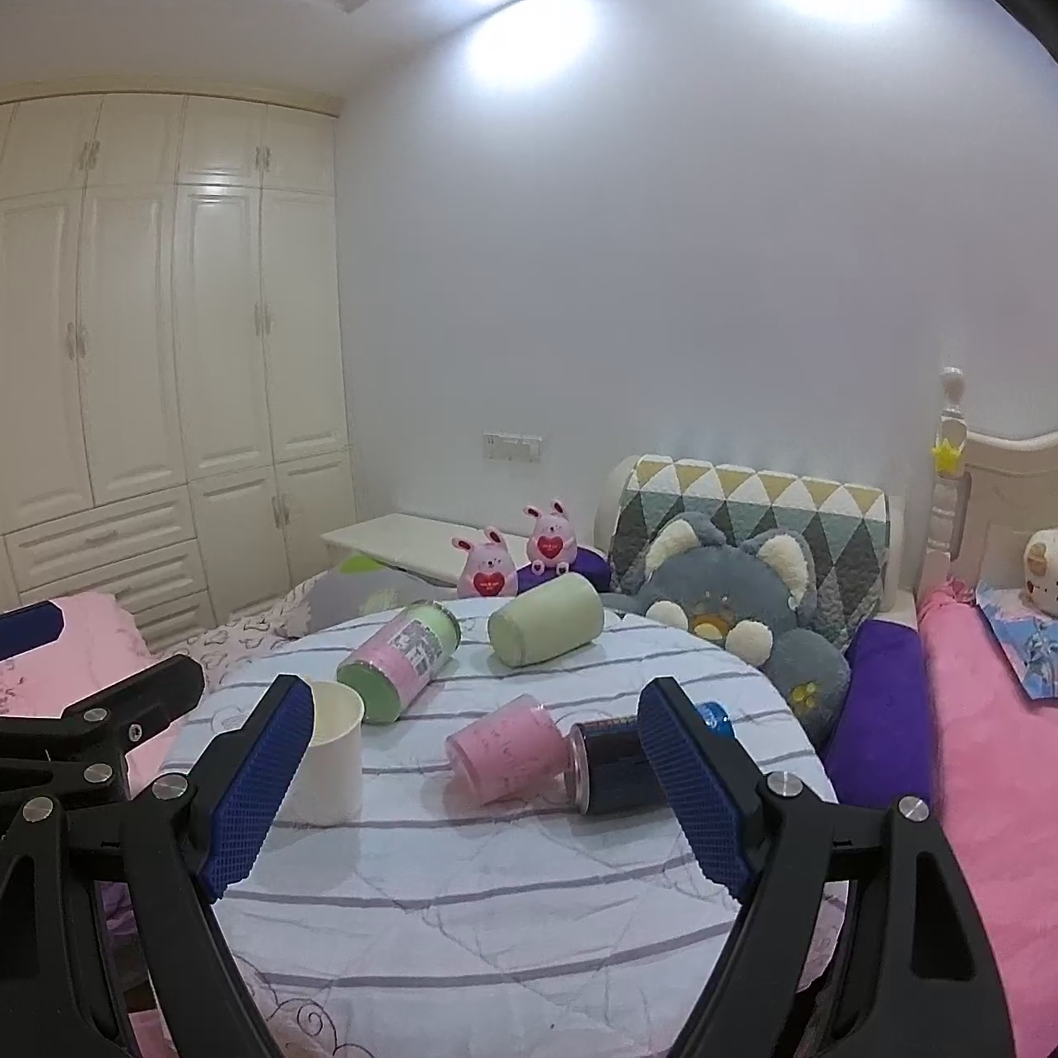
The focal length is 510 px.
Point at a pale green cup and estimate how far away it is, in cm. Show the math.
Pixel: (547, 621)
Opposite edges: (491, 645), (600, 598)
Apparent span = √((600 - 491)² + (645 - 598)²) = 119 px
True span ≈ 12.1 cm
Depth = focal length · true span / apparent span = 510 · 12.1 / 119 = 51.9 cm
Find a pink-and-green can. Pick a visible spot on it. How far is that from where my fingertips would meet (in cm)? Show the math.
Where the fingertips would meet: at (477, 691), depth ≈ 12.9 cm
Pink-and-green can: at (400, 663), depth ≈ 42.1 cm
Forward = object depth - fingertip depth = 42.1 - 12.9 = 29.2 cm
Right of the fingertips ≈ -6.3 cm
Down from the fingertips ≈ 5.8 cm
Distance = √(forward² + right² + down²) = √(29.2² + (-6.3)² + 5.8²) = 30.4 cm
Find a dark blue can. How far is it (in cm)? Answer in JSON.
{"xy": [615, 766], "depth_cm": 29.0}
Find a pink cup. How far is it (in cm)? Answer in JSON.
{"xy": [503, 749], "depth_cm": 31.7}
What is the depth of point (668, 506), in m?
1.124
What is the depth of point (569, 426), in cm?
149.3
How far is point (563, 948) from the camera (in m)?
0.207
